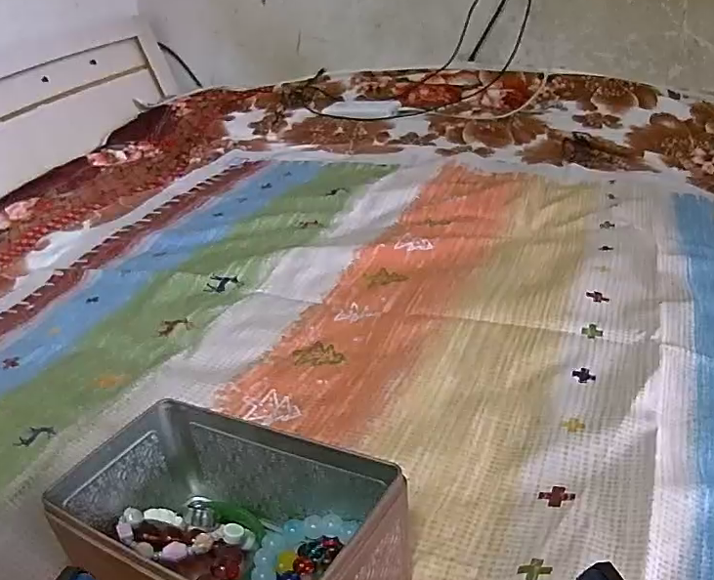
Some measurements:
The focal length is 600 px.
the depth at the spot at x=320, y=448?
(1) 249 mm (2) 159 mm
1
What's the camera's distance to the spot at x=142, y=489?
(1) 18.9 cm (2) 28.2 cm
2
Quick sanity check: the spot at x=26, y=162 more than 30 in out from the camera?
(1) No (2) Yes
2
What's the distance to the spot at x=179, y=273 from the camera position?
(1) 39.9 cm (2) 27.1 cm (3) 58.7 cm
3
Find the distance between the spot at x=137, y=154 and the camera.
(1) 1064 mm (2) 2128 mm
1
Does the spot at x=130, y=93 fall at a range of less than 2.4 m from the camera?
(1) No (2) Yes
2
